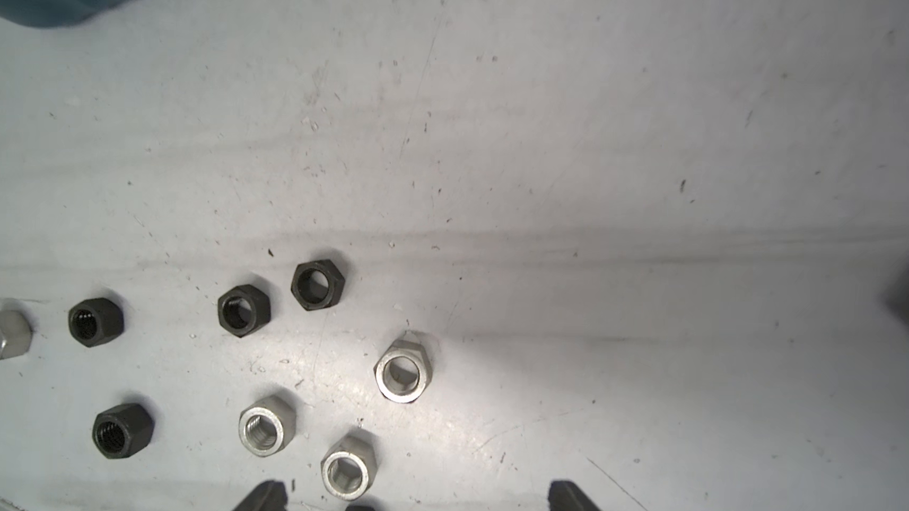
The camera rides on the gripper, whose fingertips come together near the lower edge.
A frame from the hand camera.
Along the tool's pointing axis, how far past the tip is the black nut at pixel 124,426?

69 millimetres

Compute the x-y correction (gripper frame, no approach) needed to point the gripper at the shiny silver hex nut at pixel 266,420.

Left 77 millimetres, down 44 millimetres

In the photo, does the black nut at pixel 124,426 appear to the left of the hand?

Yes

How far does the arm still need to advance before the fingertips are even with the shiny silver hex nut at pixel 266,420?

72 millimetres

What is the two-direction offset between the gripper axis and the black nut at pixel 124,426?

Left 147 millimetres, down 45 millimetres

